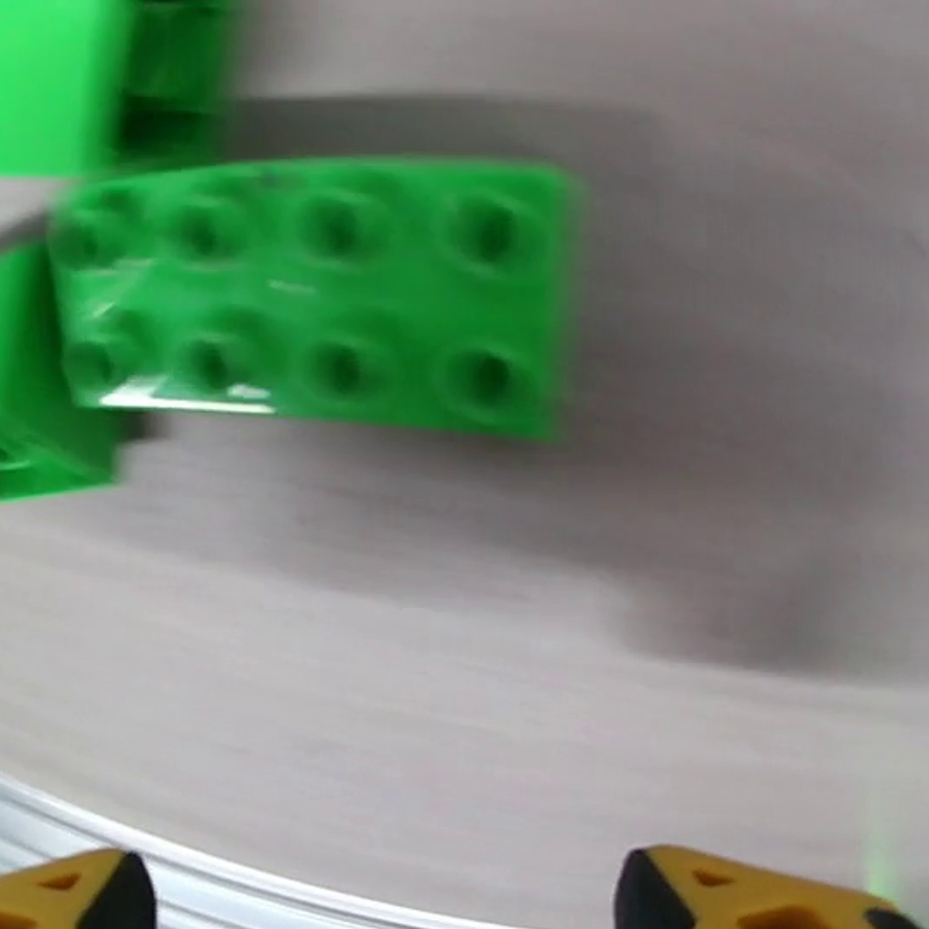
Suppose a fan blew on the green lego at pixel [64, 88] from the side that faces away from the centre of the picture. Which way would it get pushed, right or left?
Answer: right
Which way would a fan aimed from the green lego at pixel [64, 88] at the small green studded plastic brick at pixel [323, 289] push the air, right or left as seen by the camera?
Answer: right
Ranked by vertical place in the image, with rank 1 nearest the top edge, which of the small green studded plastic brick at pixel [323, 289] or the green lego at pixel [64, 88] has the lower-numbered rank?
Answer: the green lego
